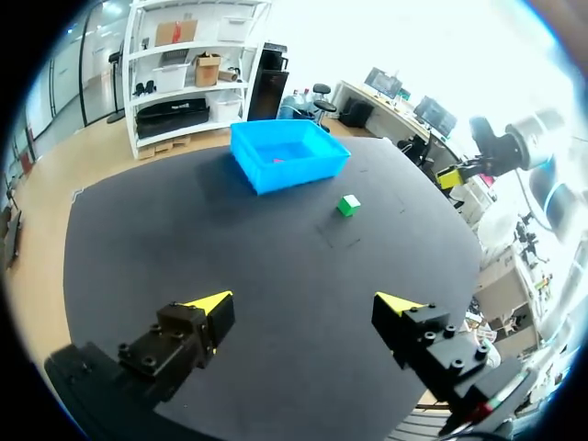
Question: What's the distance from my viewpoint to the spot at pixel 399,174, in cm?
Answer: Around 61.0 cm

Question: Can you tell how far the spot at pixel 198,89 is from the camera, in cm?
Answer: Around 108.5 cm

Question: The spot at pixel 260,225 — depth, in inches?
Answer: Around 12.3 in

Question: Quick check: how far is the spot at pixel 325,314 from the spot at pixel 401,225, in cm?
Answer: Around 30.3 cm

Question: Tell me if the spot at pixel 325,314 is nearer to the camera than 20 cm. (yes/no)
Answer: No

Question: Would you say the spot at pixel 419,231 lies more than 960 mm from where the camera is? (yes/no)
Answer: No

